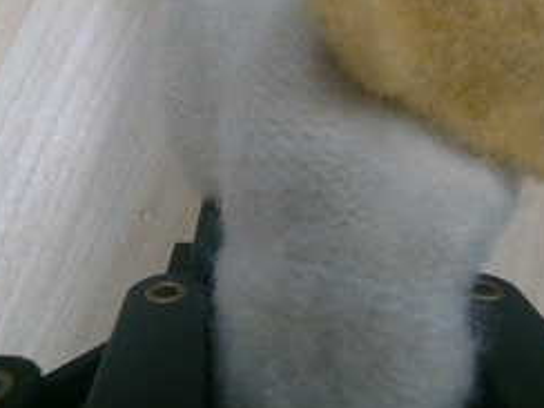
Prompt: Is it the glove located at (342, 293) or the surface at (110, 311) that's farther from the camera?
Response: the surface at (110, 311)

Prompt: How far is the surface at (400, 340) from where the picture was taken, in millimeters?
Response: 62 millimeters

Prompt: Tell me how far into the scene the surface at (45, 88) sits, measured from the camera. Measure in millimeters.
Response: 128 millimeters

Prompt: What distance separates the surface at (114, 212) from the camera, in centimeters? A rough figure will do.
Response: 12 centimeters

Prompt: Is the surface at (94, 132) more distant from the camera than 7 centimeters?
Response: yes

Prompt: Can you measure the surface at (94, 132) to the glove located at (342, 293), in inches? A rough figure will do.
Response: 4 inches

